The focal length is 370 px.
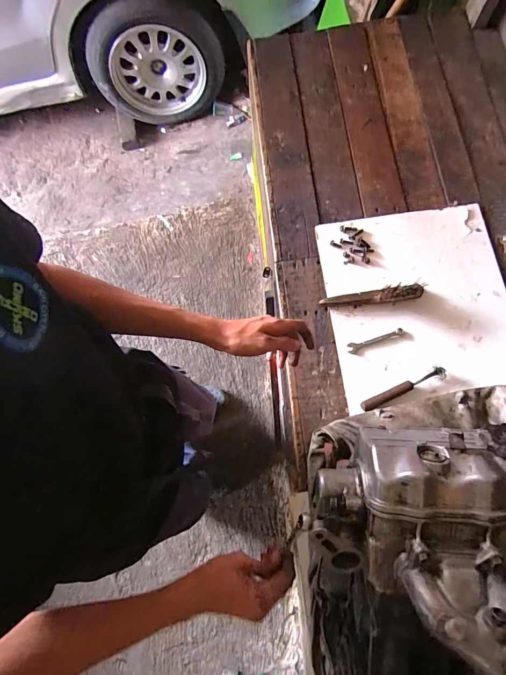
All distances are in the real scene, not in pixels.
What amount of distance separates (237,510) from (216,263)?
93.0 cm

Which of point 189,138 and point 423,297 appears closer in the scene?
point 423,297

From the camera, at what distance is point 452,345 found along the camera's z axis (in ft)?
2.356

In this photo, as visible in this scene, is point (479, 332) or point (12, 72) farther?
point (12, 72)

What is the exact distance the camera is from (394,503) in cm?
39.5

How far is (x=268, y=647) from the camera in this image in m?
1.165

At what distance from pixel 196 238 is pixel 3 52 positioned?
3.516 feet

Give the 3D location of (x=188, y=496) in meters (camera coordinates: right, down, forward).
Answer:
(-0.136, 0.338, 0.778)

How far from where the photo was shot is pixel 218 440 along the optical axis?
1.372 metres

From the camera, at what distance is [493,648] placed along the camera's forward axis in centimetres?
32.8

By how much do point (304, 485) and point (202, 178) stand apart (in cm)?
148.4

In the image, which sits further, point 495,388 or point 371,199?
point 371,199

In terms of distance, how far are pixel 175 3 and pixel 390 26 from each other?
0.851 meters

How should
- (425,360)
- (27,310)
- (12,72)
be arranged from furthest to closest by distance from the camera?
(12,72) > (425,360) > (27,310)

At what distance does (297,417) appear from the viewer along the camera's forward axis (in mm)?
716

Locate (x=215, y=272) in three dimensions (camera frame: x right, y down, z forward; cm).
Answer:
(-15.3, -26.2, 148.3)

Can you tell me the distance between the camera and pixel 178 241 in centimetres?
152.1

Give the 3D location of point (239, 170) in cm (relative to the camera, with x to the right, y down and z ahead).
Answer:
(-6.1, -77.2, 169.1)

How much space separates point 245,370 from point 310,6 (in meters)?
1.439

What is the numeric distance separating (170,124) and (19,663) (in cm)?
191.9

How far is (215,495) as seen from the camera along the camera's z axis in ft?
4.167

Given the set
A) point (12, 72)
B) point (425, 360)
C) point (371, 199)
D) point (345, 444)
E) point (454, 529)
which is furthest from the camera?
point (12, 72)

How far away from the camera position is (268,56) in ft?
3.262
